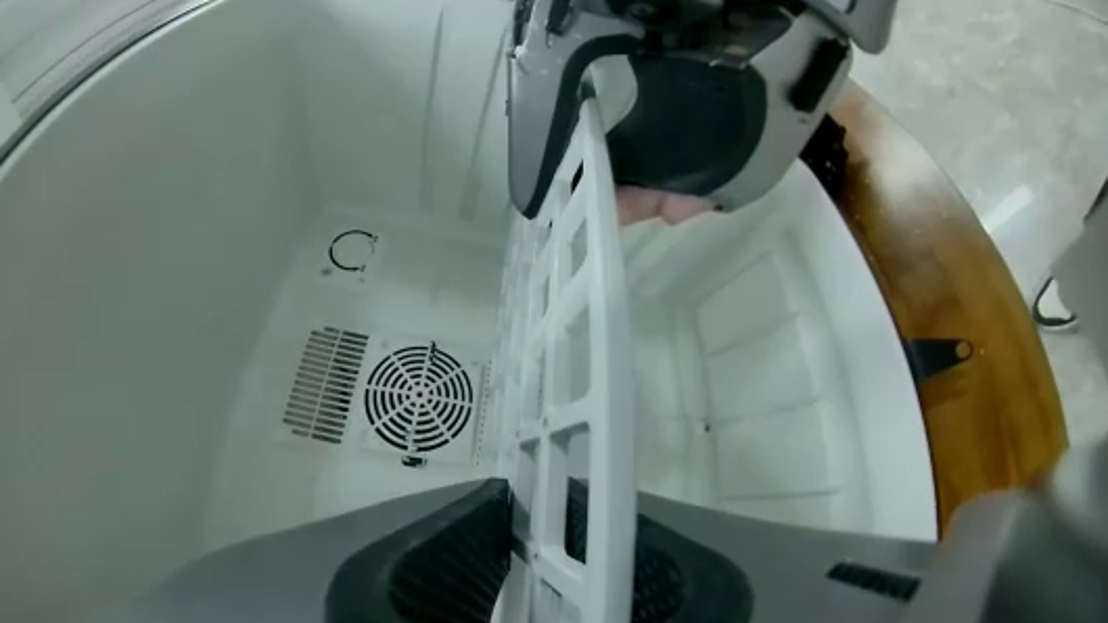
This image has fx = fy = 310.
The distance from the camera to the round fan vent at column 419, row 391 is 24.2 cm.
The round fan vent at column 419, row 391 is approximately 8.3 cm in width.
